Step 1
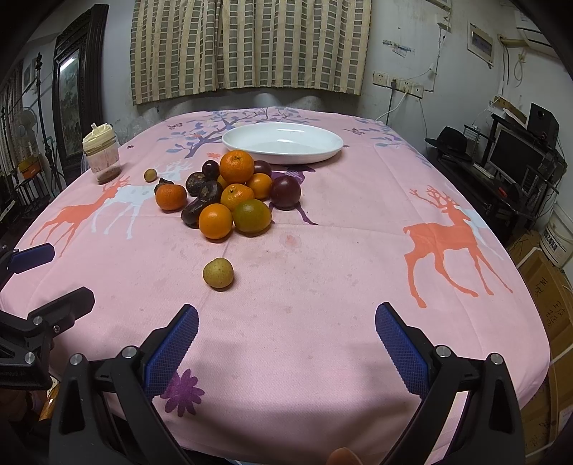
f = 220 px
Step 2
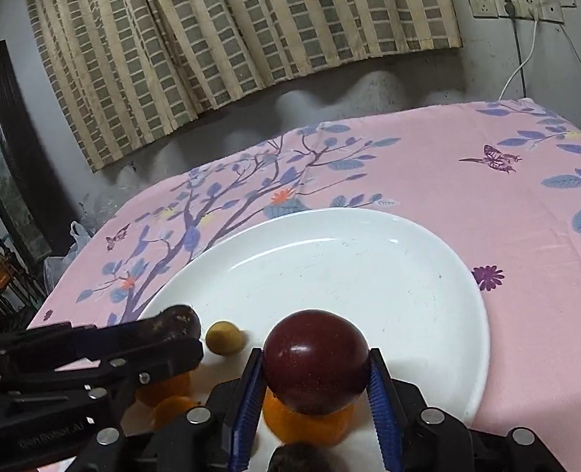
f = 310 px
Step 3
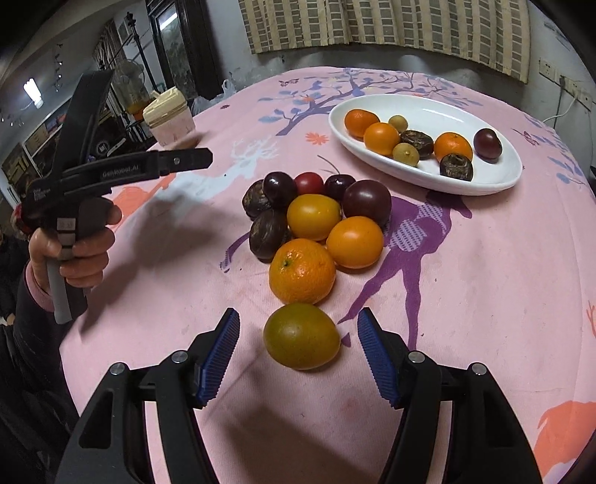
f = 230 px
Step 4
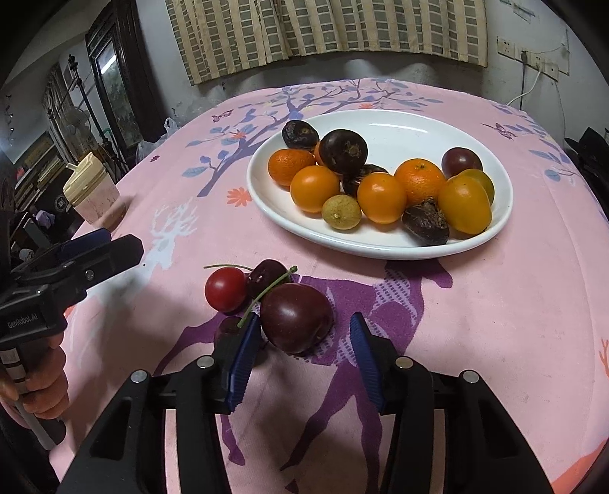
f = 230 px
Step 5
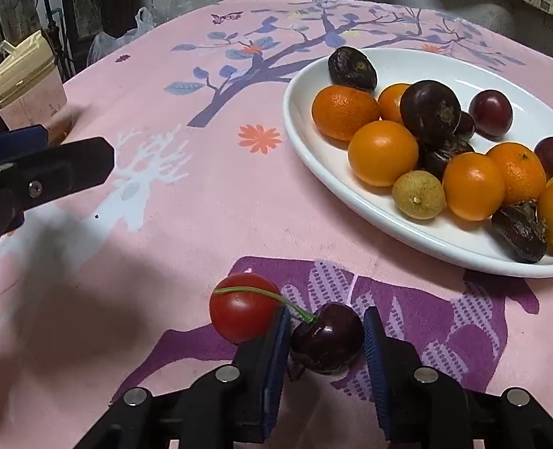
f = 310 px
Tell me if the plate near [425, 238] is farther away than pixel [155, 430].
yes

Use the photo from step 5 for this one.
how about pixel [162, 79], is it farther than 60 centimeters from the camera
no

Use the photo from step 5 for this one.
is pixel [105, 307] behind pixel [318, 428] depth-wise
yes

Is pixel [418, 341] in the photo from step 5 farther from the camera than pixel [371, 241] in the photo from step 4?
no

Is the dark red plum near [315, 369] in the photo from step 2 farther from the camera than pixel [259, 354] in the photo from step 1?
no

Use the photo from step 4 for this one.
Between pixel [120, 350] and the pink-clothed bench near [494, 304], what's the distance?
29.4 centimeters

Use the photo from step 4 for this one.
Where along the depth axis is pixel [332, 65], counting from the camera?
76.1 centimeters

